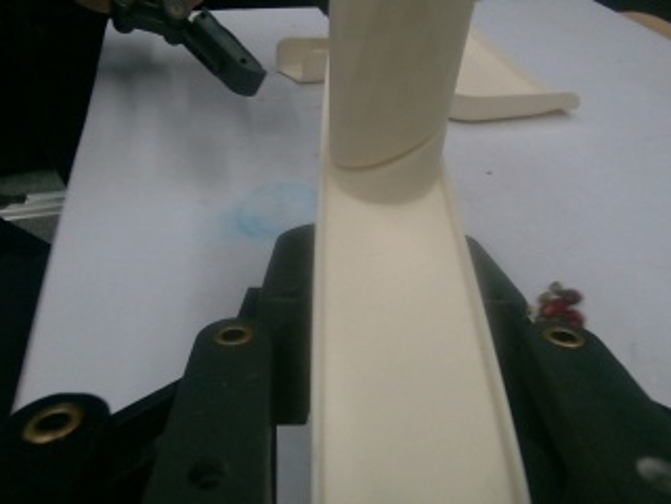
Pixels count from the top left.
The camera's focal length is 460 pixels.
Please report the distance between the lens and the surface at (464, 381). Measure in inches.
2.8 inches
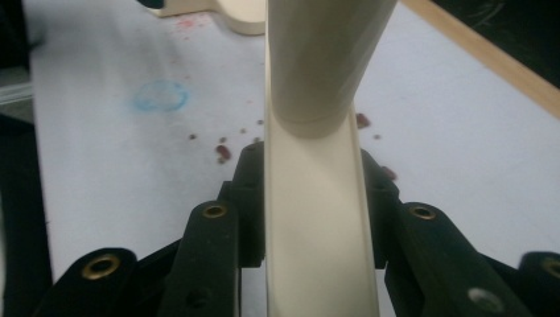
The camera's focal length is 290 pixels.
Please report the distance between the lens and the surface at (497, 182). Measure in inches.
10.4 inches
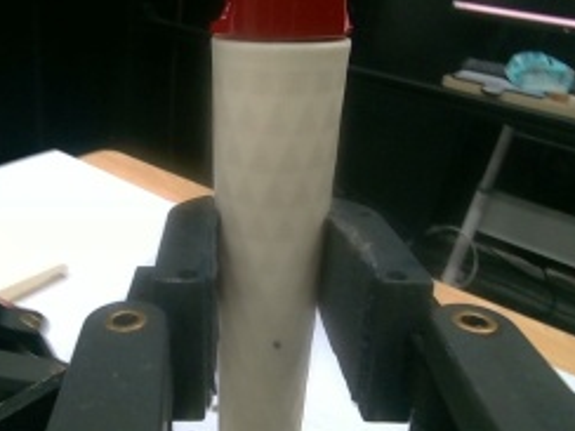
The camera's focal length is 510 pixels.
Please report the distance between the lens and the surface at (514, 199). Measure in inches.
66.2 inches
